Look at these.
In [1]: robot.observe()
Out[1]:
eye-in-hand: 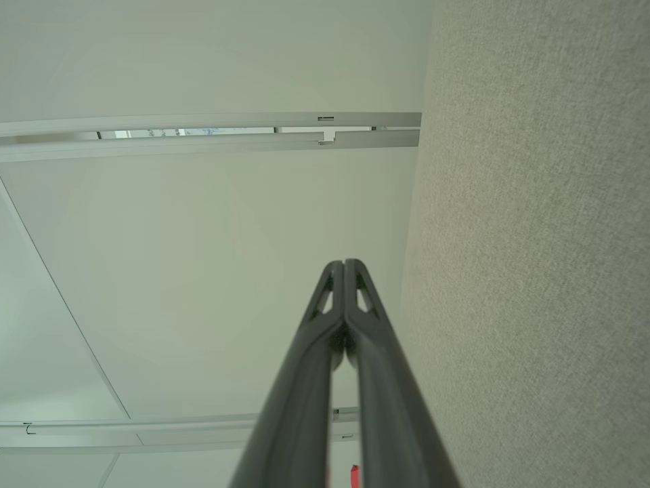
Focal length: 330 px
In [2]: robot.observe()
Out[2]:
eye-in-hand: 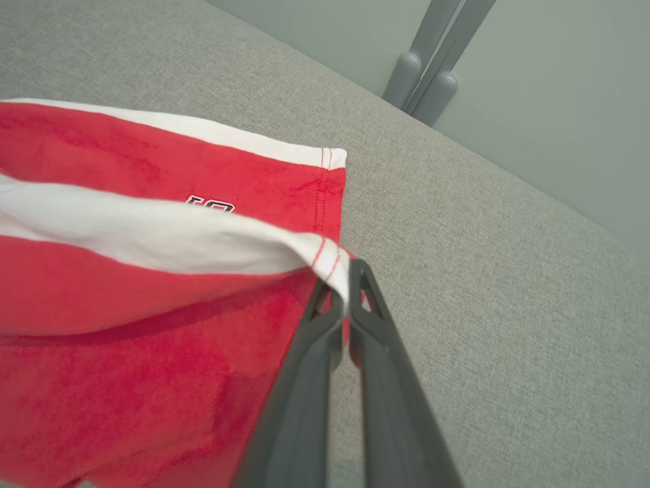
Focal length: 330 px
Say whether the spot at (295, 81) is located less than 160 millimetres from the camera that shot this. No.
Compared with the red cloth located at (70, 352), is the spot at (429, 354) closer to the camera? No.
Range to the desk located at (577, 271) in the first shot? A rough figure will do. 171 millimetres.
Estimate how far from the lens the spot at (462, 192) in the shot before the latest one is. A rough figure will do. 300 millimetres.
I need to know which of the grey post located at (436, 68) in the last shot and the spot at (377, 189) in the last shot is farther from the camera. The grey post located at (436, 68) in the last shot.
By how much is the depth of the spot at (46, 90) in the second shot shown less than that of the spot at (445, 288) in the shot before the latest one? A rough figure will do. 123 millimetres.
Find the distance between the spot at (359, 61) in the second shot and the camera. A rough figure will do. 570 millimetres.
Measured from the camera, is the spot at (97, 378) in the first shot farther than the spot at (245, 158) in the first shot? Yes.
